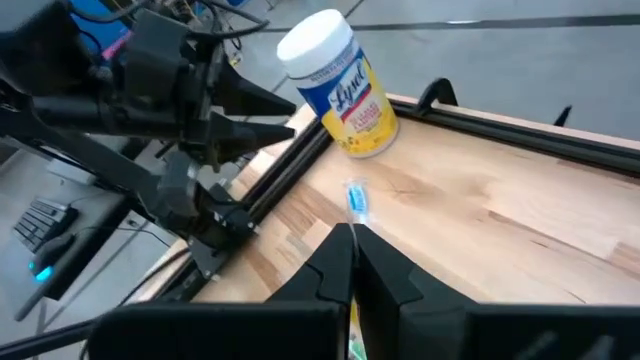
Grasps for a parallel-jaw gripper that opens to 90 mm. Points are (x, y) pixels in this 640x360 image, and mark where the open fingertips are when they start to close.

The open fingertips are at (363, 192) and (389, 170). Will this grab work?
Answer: No

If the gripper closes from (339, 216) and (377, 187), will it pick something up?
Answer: Yes

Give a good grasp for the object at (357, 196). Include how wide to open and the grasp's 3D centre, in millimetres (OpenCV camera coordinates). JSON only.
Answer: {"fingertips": [[346, 214], [373, 192]], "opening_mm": 52, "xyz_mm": [59, 33, 487]}

